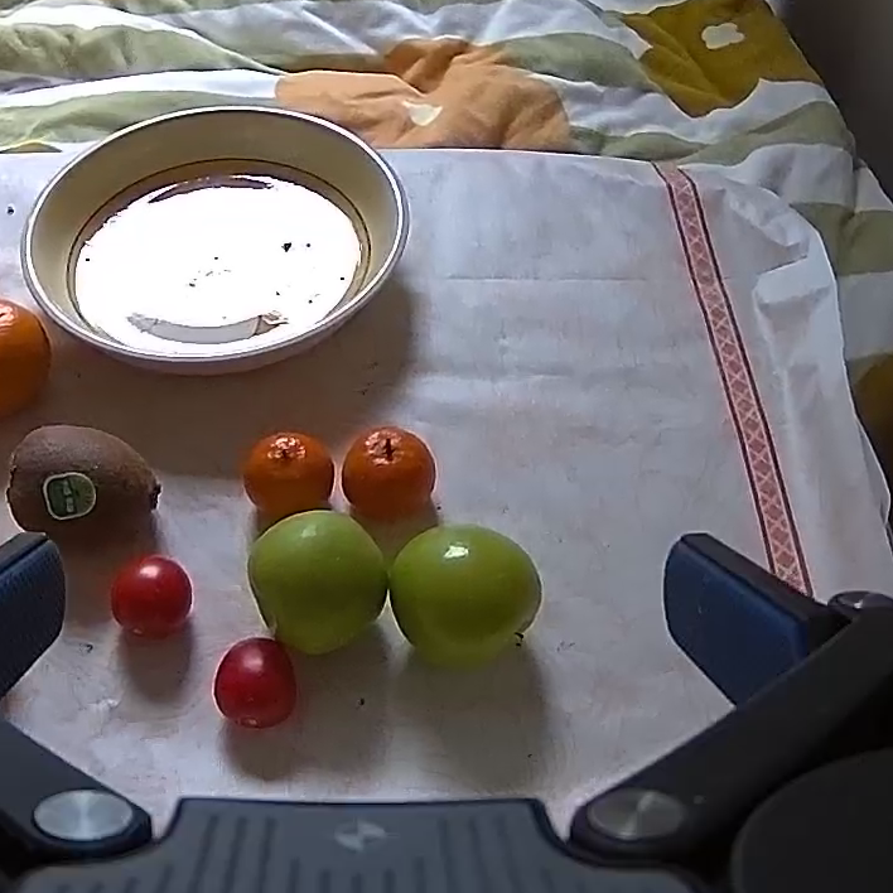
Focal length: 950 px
the green apple near (318, 566) real width (cm) = 4.9
distance from camera to the bowl (cm) = 51.0
the green apple near (318, 566) depth estimate (cm) = 33.2
